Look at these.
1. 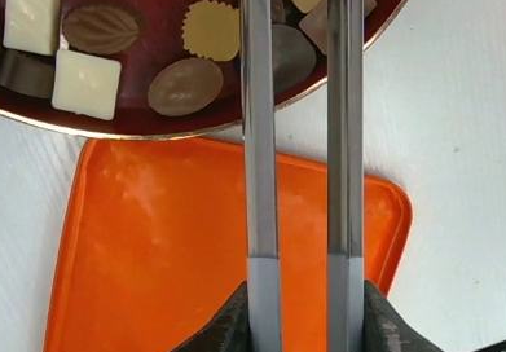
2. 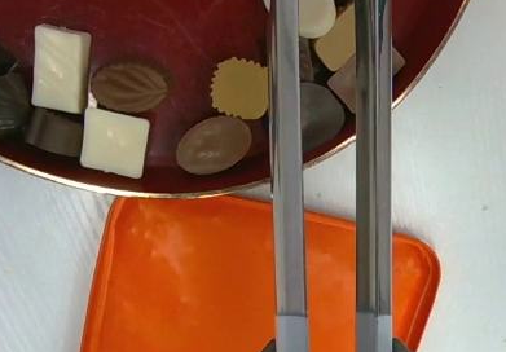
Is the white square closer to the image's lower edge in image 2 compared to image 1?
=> Yes
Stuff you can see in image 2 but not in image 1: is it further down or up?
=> Up
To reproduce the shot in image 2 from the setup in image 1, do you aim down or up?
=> Up
